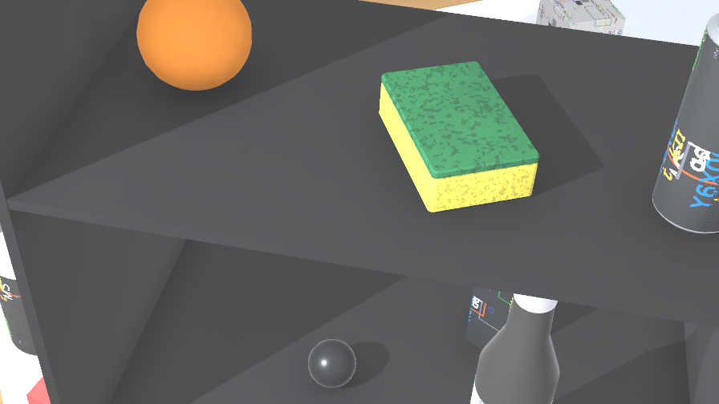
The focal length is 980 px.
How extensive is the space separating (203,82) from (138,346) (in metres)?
0.33

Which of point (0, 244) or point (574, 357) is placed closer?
point (0, 244)

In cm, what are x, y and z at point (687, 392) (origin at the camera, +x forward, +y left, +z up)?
(88.4, -29.7, -17.3)

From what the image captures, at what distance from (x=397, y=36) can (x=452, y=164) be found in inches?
7.96

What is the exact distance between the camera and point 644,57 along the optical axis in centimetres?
75.4

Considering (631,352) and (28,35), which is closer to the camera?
(28,35)

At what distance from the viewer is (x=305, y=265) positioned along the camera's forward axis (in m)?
0.98

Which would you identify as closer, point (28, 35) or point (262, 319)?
point (28, 35)

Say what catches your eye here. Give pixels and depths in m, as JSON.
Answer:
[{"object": "ball", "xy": [331, 363], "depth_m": 0.844}, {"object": "bottle", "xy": [519, 357], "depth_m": 0.688}, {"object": "sponge", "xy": [456, 136], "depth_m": 0.613}]

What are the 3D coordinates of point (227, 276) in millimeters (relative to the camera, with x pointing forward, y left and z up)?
(969, 131, -74)

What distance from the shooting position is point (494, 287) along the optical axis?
0.57m

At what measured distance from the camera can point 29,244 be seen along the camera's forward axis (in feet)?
2.12

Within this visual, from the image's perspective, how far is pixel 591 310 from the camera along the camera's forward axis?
0.95 metres

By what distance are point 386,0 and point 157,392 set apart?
6.444 feet

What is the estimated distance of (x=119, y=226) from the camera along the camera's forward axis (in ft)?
1.97

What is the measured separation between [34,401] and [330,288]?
294mm

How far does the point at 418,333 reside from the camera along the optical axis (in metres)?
0.92

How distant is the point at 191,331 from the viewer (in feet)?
3.00
